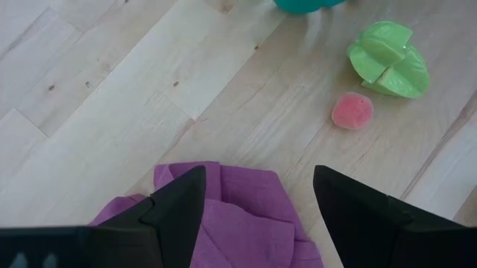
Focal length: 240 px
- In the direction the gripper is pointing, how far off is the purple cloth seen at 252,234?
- approximately 3.9 cm
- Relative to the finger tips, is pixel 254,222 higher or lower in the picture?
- lower
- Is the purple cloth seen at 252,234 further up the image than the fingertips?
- no
